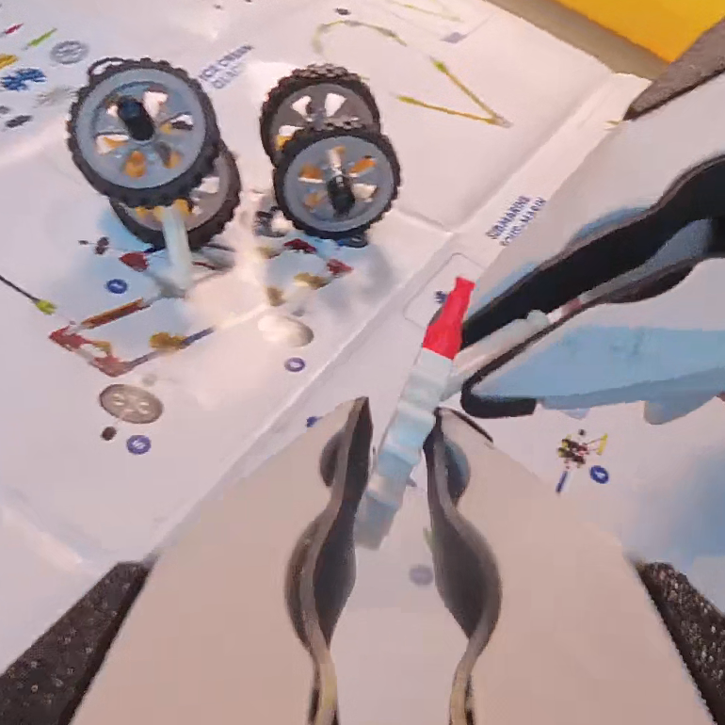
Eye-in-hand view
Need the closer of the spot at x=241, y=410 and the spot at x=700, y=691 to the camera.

The spot at x=700, y=691

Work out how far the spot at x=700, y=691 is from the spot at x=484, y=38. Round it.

16 inches

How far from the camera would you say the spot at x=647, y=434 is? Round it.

10 inches

